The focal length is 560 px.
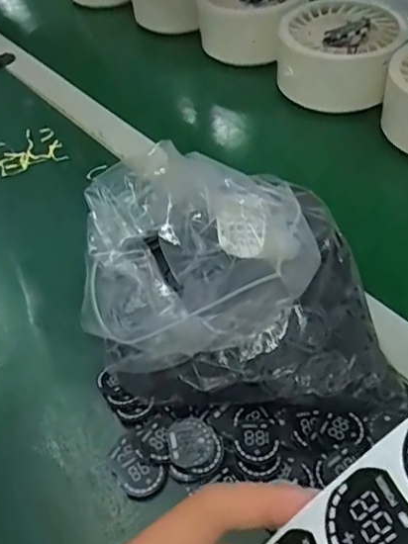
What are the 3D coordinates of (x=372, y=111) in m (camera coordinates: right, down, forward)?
(0.181, -0.173, 0.611)

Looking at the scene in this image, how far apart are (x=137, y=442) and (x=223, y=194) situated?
0.602 ft

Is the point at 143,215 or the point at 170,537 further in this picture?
the point at 143,215

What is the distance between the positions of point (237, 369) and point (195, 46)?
0.525 meters

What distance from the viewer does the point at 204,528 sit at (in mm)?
200

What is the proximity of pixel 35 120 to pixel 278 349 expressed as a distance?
50.1 cm

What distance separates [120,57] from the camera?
2.871ft

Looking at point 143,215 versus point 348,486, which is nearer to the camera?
point 348,486

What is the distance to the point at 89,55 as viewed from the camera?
89.2 cm

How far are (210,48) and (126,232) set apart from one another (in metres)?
0.373

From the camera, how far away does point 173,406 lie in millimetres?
393

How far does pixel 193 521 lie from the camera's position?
201mm

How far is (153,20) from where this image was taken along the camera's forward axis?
759mm

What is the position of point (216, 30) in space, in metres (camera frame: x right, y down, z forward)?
(0.015, -0.290, 0.670)

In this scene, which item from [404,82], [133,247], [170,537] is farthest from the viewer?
[404,82]

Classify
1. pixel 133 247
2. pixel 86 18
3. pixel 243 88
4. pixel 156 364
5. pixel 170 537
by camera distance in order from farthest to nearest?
pixel 86 18 → pixel 243 88 → pixel 133 247 → pixel 156 364 → pixel 170 537

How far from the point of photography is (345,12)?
64.4 centimetres

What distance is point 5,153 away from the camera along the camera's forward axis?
0.613 meters

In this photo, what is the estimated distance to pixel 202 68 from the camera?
76.0cm

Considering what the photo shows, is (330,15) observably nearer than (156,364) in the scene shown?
No

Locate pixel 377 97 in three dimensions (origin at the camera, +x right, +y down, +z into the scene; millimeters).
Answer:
(182, -184, 597)

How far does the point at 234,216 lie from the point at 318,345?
0.103m

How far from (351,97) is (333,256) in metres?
0.270
